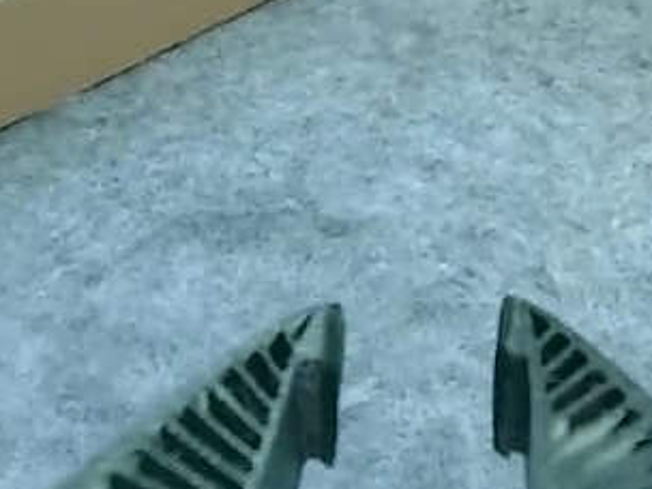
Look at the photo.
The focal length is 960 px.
Distance between the point at 597,436 and the point at 350,76 please
Use inches. Roughly is fine. Digits only. Answer: 7
Using depth, how far is the point at 543,149 from the point at 562,312? Use inches. Roughly is fine. Digits only. Answer: 2
From the camera's point of view, which is nearer: the point at 562,312 or the point at 406,151? Answer: point at 562,312
distance the point at 11,254 and the point at 406,151
Use inches. Roughly is fine. Digits only. Answer: 4
Between the point at 11,254 and the point at 597,436, which is nearer the lens? Answer: point at 597,436
